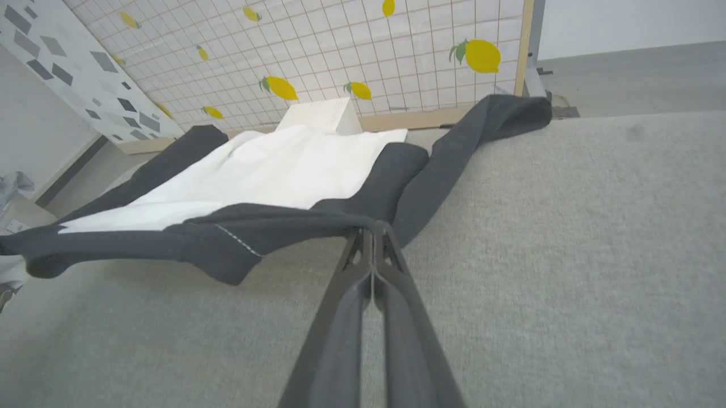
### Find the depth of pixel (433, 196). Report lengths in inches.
About 8.9 inches.

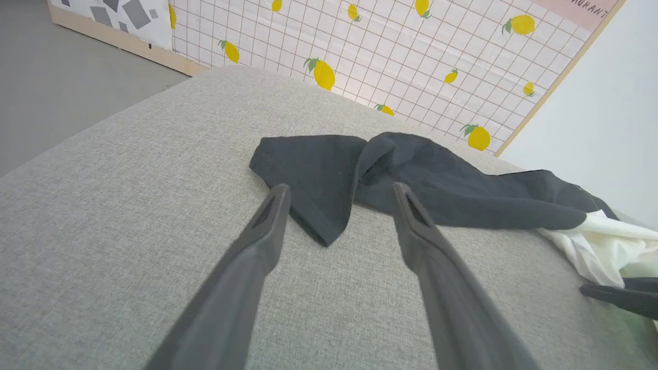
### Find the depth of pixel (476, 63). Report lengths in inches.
About 30.9 inches.

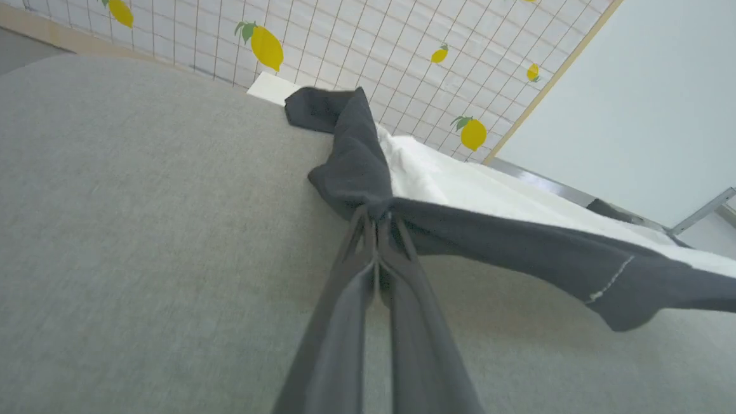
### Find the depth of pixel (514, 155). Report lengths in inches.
About 45.5 inches.

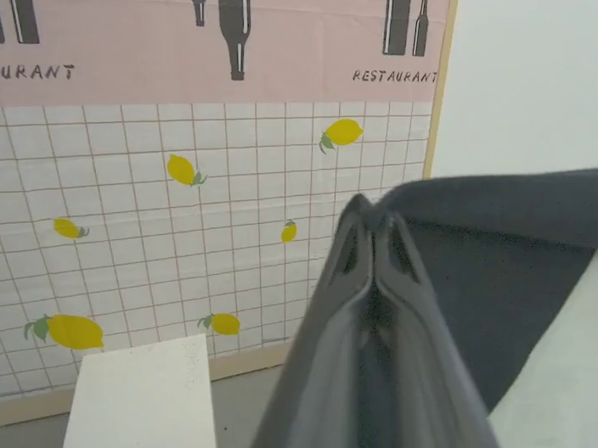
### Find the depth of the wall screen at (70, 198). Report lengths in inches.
About 27.3 inches.

